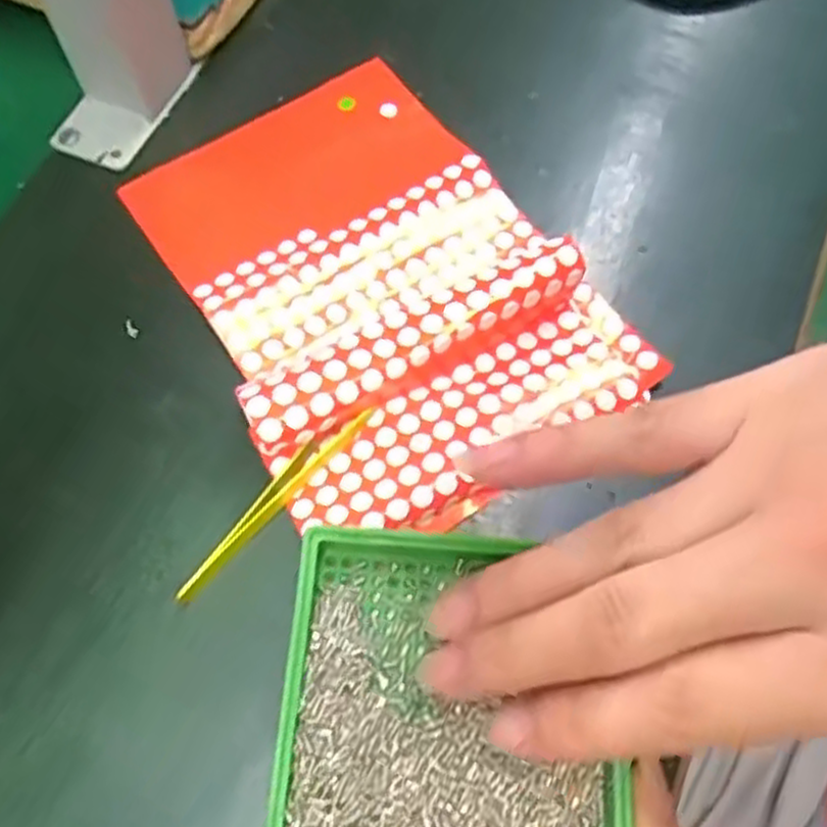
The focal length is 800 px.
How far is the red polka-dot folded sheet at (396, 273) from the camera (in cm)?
31.9
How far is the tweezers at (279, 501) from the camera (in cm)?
29.3
